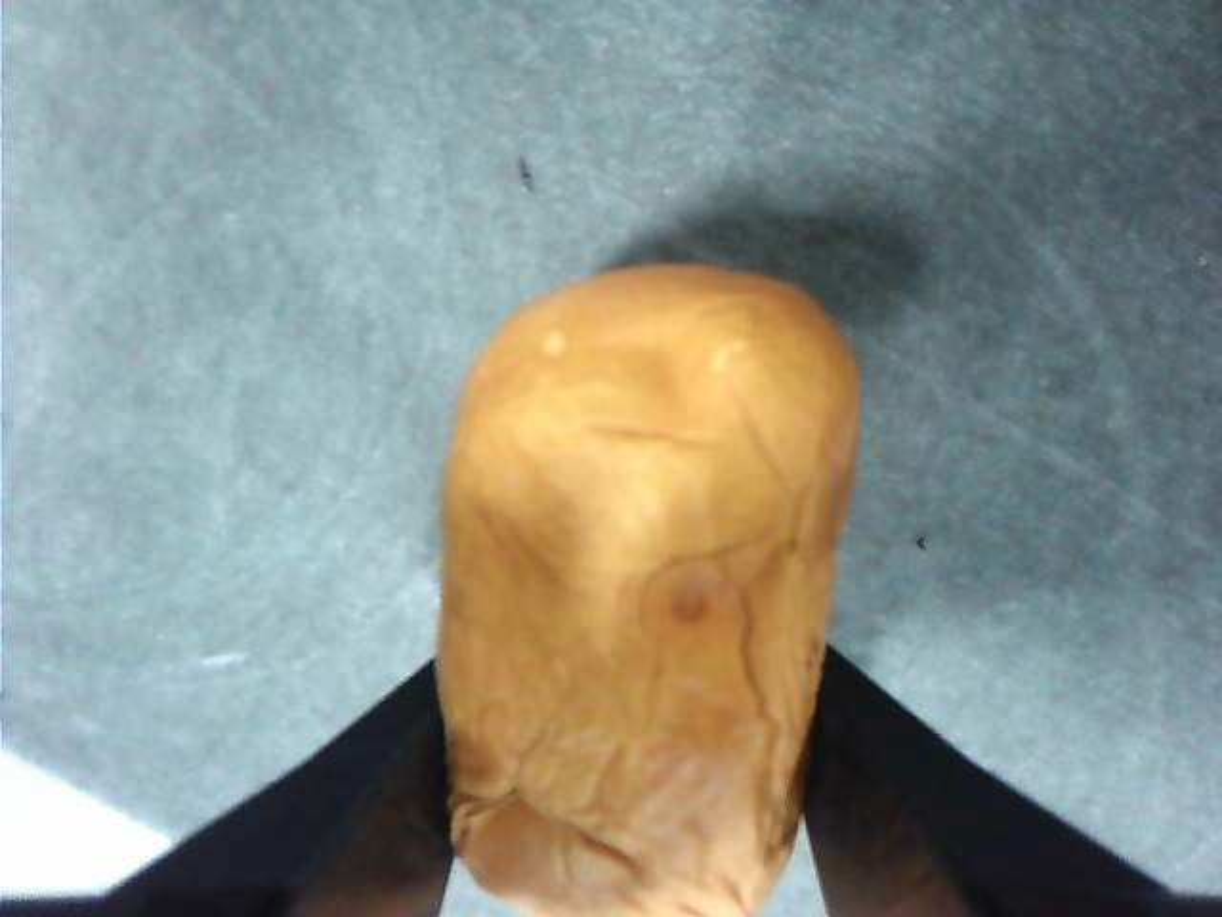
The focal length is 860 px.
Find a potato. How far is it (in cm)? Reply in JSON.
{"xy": [646, 488], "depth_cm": 8.1}
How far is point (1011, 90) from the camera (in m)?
0.113
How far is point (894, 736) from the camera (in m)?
0.090
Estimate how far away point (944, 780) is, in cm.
8.1
